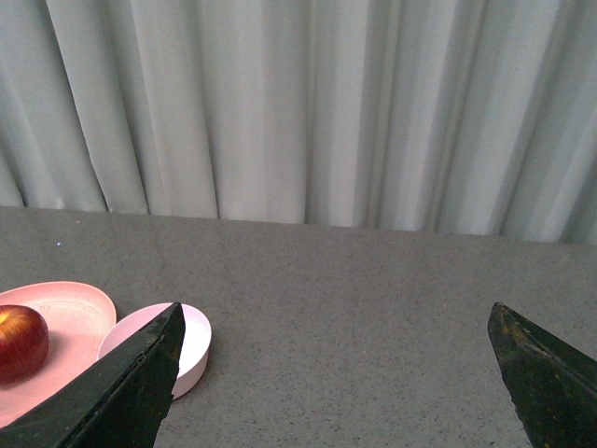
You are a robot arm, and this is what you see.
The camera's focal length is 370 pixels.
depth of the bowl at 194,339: 44 centimeters
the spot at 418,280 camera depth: 56 centimeters
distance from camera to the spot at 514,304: 52 centimeters
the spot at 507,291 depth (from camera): 54 centimeters
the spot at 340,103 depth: 61 centimeters
